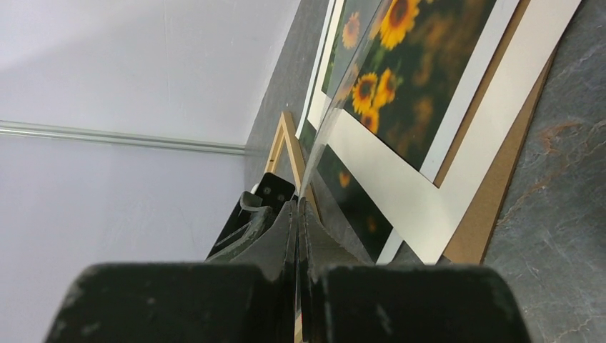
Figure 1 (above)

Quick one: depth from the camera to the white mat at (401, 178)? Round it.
About 10 inches
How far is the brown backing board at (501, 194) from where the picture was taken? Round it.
About 7 inches
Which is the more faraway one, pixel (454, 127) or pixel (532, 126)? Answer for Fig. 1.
Pixel (454, 127)
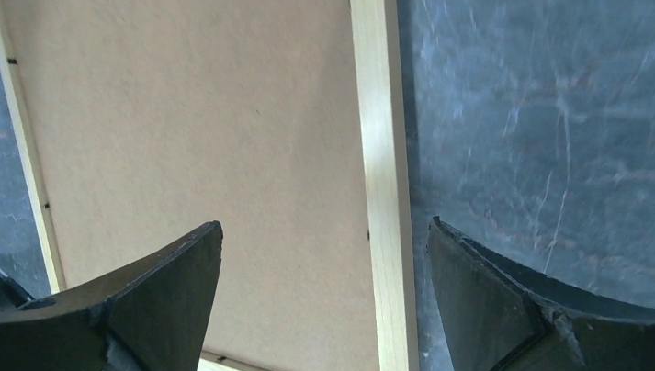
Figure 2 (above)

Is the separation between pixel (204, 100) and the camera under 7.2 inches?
No
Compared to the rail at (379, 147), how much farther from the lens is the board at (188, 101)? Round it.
About 2 inches
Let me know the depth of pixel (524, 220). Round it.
About 6 inches
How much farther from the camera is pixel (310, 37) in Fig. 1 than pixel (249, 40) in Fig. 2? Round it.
11 inches
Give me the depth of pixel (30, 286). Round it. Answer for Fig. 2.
About 16 inches
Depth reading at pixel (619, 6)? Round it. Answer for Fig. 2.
About 5 inches
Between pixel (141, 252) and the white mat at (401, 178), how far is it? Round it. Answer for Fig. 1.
About 34 inches
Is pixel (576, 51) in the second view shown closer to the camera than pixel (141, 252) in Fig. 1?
Yes
